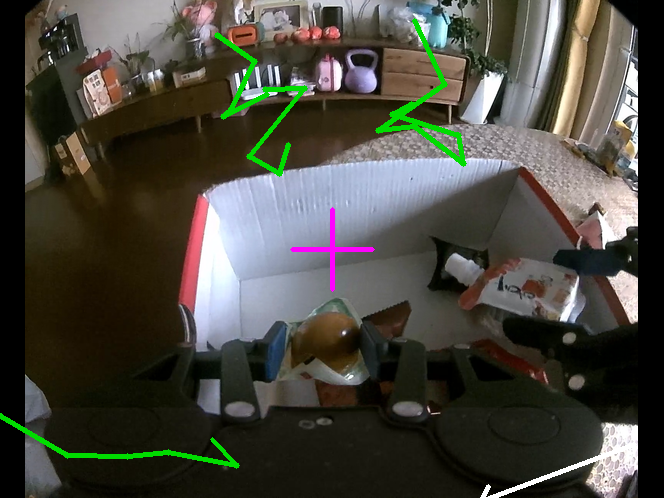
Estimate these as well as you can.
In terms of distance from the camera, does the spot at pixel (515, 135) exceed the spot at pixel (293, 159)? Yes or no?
No
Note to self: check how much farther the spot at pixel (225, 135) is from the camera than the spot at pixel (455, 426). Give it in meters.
1.44
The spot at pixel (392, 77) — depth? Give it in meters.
1.30
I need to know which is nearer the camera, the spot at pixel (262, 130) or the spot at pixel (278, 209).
spot at pixel (278, 209)
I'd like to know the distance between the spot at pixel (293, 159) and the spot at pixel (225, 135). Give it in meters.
0.54
